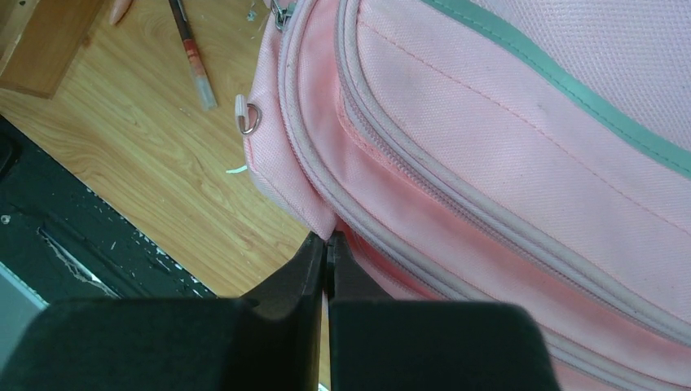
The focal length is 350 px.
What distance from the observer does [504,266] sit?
14.0 cm

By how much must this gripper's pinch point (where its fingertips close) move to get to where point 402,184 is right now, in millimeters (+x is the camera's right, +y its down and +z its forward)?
(29, -23, -16)

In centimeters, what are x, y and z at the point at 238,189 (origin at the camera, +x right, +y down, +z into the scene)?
(-9.4, -0.4, 31.6)

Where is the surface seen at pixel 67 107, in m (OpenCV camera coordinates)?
(-0.273, -0.086, 0.344)

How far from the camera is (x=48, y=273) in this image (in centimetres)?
34.3

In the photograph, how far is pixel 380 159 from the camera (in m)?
0.133

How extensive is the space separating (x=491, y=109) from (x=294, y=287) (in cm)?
10.1

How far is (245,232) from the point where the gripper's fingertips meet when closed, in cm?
18.5

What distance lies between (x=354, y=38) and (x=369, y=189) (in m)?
0.055

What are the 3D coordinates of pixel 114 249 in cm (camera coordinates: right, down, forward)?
(-22.0, 5.4, 33.6)

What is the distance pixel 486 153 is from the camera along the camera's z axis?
5.29 inches

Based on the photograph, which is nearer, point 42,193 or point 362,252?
point 362,252

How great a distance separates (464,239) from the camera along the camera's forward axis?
13.7cm

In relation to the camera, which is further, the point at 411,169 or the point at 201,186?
the point at 201,186

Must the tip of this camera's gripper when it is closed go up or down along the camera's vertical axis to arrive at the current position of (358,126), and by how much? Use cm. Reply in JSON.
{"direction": "up", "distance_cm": 4.4}

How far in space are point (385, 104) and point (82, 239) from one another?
0.353 metres

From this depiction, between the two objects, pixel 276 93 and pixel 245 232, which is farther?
pixel 245 232

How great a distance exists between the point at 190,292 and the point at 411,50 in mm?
293

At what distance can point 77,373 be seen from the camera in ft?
0.096

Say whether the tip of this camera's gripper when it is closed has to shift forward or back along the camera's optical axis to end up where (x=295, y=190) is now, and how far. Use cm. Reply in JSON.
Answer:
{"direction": "back", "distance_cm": 2.3}

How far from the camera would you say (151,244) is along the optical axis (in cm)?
33.0

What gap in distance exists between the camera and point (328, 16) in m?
0.130

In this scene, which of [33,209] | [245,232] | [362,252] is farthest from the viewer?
[33,209]

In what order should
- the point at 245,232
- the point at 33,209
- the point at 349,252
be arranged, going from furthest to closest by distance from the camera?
the point at 33,209, the point at 245,232, the point at 349,252

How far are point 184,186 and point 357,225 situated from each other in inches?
9.86

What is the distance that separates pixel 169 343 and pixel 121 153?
0.365 meters

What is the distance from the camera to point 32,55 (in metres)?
0.311
